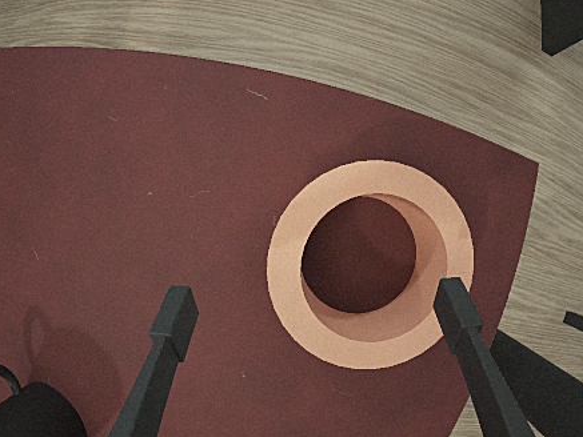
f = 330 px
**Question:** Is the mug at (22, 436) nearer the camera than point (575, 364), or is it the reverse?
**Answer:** The nearer one is the mug at (22, 436).

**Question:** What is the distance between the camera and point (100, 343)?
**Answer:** Roughly 21.2cm.

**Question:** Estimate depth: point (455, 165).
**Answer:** Close to 20.2cm.

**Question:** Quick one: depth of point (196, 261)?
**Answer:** It's roughly 20.8cm from the lens.

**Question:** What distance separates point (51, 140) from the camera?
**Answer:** 20.7cm or so.

